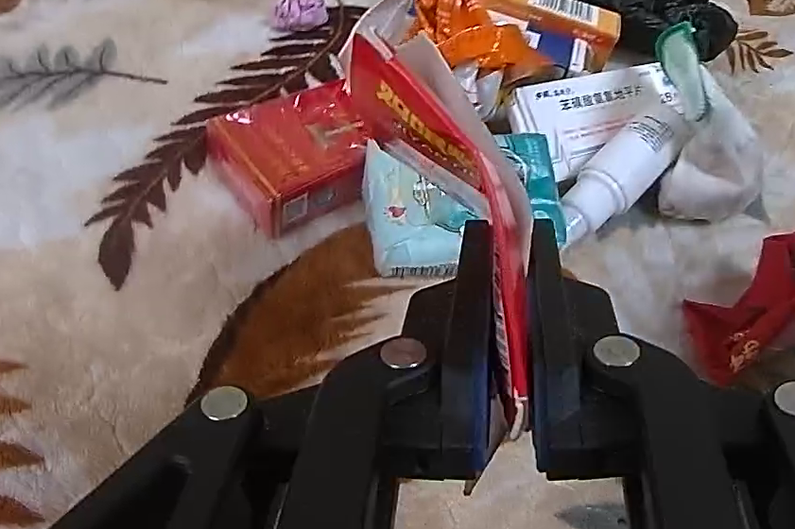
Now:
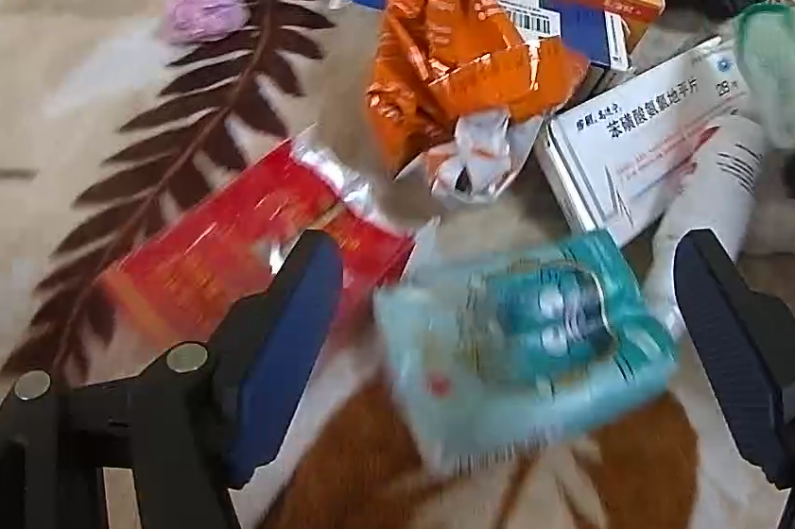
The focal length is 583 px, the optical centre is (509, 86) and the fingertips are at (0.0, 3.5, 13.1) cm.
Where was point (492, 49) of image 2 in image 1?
[473, 26]
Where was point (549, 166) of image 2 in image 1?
[513, 119]
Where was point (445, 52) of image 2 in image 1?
[446, 28]
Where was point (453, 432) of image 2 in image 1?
[398, 242]
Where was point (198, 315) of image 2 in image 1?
[267, 154]
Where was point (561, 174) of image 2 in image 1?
[520, 123]
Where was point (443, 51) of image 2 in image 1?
[445, 28]
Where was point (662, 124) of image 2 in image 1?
[606, 110]
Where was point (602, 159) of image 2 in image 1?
[553, 121]
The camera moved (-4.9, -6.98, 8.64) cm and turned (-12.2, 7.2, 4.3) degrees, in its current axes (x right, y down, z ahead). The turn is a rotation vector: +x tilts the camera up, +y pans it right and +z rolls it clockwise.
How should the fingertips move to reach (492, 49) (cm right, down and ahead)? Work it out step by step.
Same point in image 1: (473, 26)
Lens distortion: small
Corrected for the turn = (473, 26) rotated by (12.2, -7.2, -4.3) degrees = (385, -100)
Disparity in y = -100 - 49 = -149 px
Pixels from centre = -100 - 86 = -186 px
Depth = (focal length * move down - pixels from centre * move ahead) / disparity = (583 * (-6.98) - (-186) * 8.64) / (-149) = (-4069.34 - (-1607.04)) / (-149) = -2462.3 / (-149) = 16.5 cm
Right of the camera = (x - centre x) * depth / focal length = (492 - 509) * 16.5 / 583 = -0.5 cm
Down from the camera = (y - centre y) * depth / focal length = (49 - 86) * 16.5 / 583 = -1.0 cm
From the fingertips = (right, down, depth) - fingertips = (-0.5, -1.0, 16.5) - (0.0, 3.5, 13.1) = (-0.5, -4.5, 3.4) cm
Would closing now pinch that exact spot? no
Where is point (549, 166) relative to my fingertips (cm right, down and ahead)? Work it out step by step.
Same point in image 1: (513, 119)
Lens distortion: small
Corrected for the turn = (513, 119) rotated by (12.2, -7.2, -4.3) degrees = (437, -4)
Disparity in y = -4 - 166 = -170 px
Pixels from centre = -4 - 86 = -90 px
Depth = (focal length * move down - pixels from centre * move ahead) / disparity = (583 * (-6.98) - (-90) * 8.64) / (-170) = (-4069.34 - (-777.6)) / (-170) = -3291.74 / (-170) = 19.4 cm
Right of the camera = (x - centre x) * depth / focal length = (549 - 509) * 19.4 / 583 = 1.3 cm
Down from the camera = (y - centre y) * depth / focal length = (166 - 86) * 19.4 / 583 = 2.7 cm
From the fingertips = (right, down, depth) - fingertips = (1.3, 2.7, 19.4) - (0.0, 3.5, 13.1) = (1.3, -0.8, 6.3) cm
Would closing now pinch that exact spot? no
